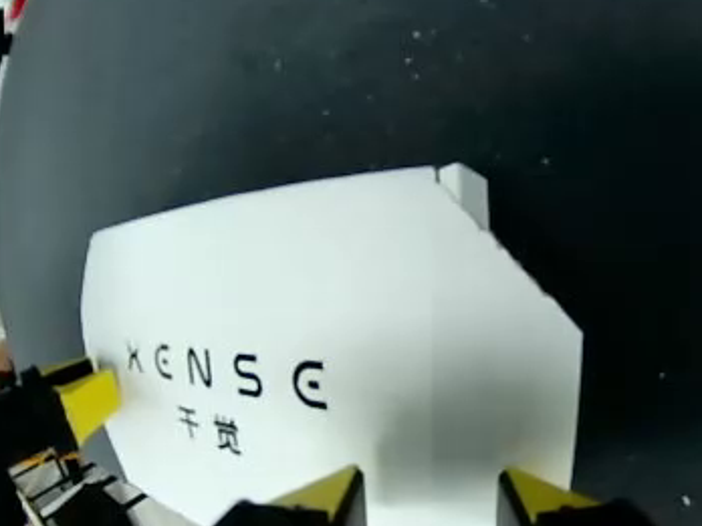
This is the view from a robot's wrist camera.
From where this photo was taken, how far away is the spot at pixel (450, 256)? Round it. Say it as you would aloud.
four inches
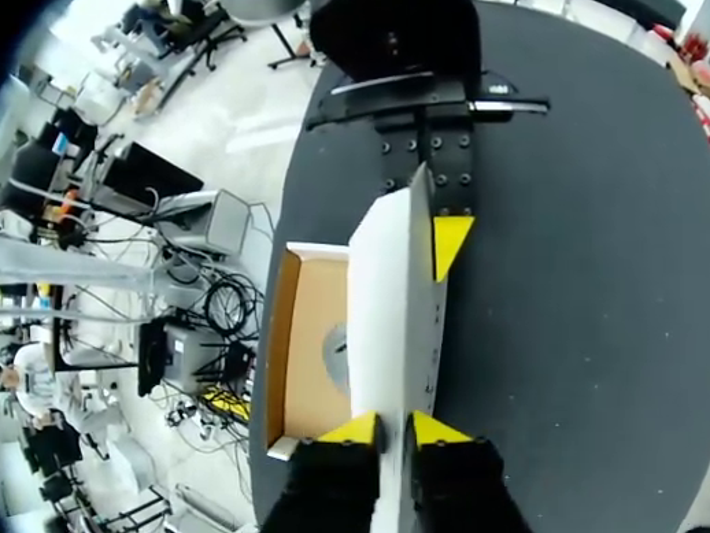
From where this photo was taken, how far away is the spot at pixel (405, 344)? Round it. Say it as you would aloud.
four inches
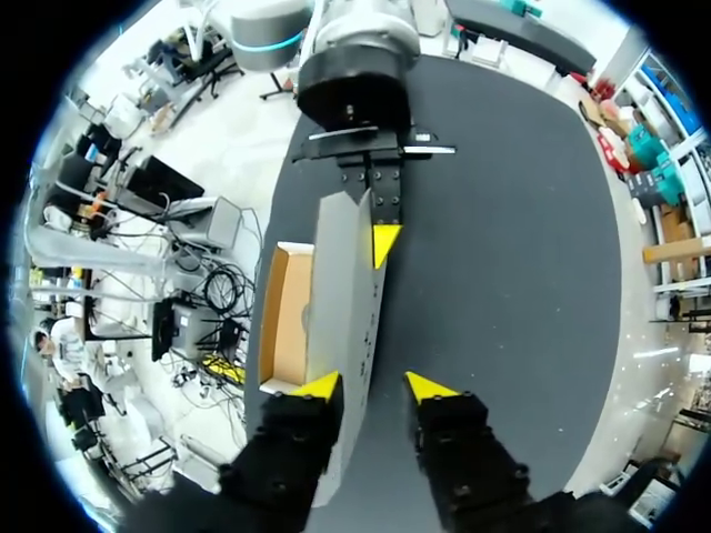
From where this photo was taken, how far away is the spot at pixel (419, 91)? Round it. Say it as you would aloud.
thirteen inches
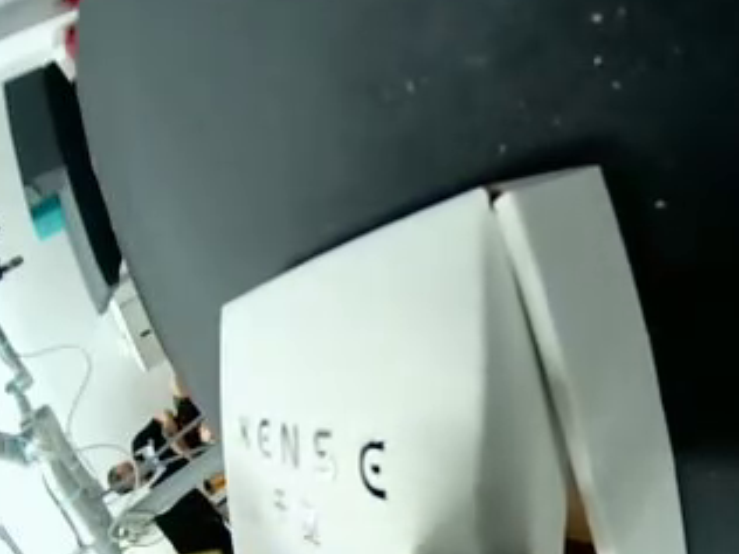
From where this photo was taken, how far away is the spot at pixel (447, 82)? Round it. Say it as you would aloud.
five inches
